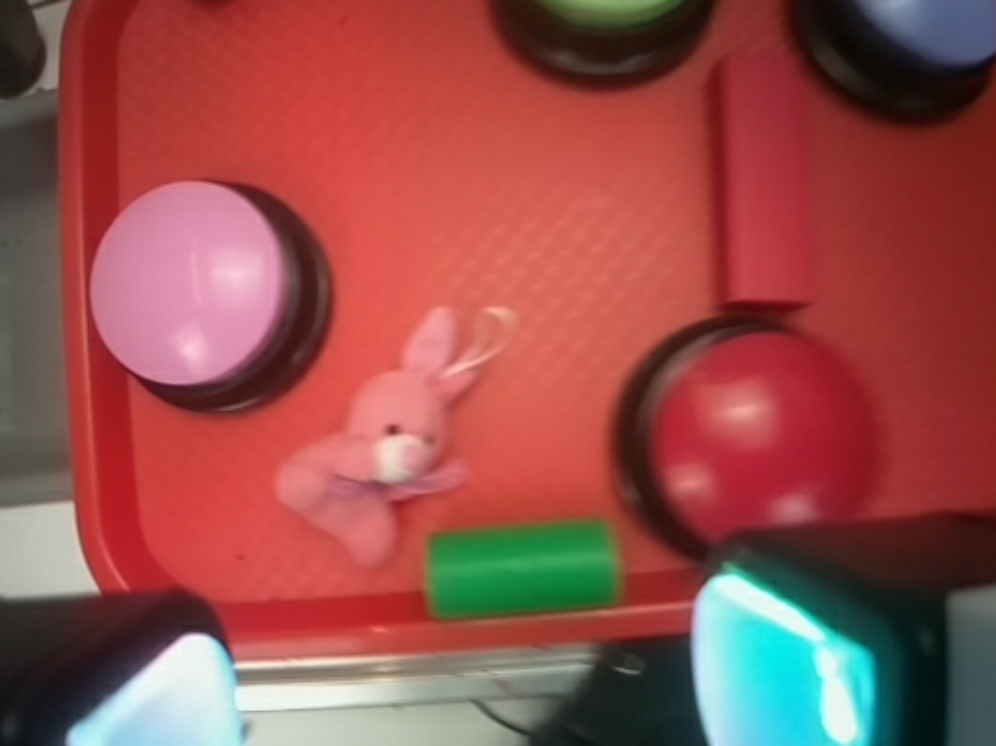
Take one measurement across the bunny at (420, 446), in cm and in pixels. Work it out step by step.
Physical size ≈ 4.7 cm
Edges: (361, 388), (459, 483)
Apparent size = √((459 - 361)² + (483 - 388)²) = 136 px
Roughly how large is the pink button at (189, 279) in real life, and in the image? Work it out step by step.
Physical size ≈ 6.8 cm
Edges: (189, 181), (189, 385)
Apparent size = 385 - 181 = 204 px
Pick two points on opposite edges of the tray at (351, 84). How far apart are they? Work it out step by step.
Physical size ≈ 23.8 cm
Edges: (66, 305), (713, 305)
Apparent size = 713 - 66 = 647 px
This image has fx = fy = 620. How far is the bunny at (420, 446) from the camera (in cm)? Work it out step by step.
Depth = focal length · physical size / apparent size = 620 · 4.7 / 136 = 21.4 cm
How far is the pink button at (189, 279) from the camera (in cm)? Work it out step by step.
Depth = focal length · physical size / apparent size = 620 · 6.8 / 204 = 20.7 cm
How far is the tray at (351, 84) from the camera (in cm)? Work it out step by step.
Depth = focal length · physical size / apparent size = 620 · 23.8 / 647 = 22.8 cm
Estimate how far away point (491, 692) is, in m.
0.219
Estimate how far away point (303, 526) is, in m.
0.227
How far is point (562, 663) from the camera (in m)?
0.214
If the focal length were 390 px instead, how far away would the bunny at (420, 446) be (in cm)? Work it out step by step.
Depth = focal length · physical size / apparent size = 390 · 4.7 / 136 = 13.5 cm
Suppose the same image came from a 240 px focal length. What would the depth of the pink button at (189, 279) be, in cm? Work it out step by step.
Depth = focal length · physical size / apparent size = 240 · 6.8 / 204 = 8.0 cm
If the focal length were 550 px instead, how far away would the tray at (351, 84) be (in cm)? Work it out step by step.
Depth = focal length · physical size / apparent size = 550 · 23.8 / 647 = 20.2 cm
